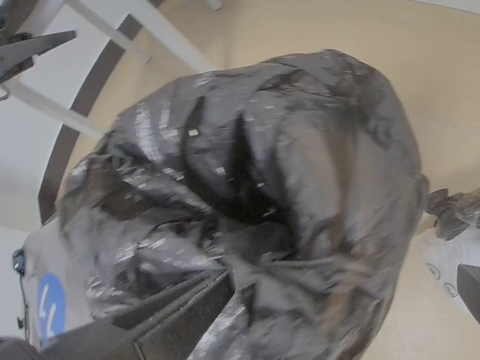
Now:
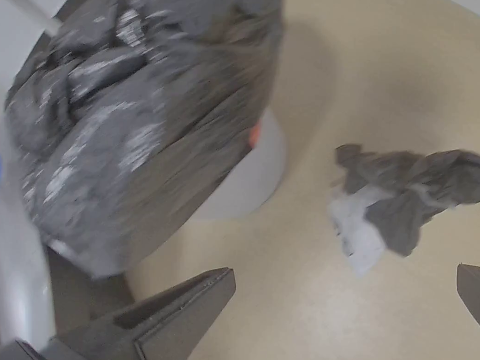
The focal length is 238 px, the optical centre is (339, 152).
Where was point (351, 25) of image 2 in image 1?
[384, 61]
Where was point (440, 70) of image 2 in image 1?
out of view
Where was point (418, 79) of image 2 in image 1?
[468, 100]
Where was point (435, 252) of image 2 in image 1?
out of view
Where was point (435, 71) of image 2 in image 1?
out of view
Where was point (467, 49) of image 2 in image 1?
out of view
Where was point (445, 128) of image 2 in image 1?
out of view
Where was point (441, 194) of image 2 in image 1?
out of view
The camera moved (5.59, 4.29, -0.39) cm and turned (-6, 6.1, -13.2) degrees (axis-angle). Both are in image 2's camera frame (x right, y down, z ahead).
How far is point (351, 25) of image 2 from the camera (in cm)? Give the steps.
In image 1: (384, 61)
Lens distortion: too large to triangulate
Depth ≈ 39.8 cm
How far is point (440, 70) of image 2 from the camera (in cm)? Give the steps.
In image 1: out of view, so can't triangulate
Depth ≈ 35.8 cm
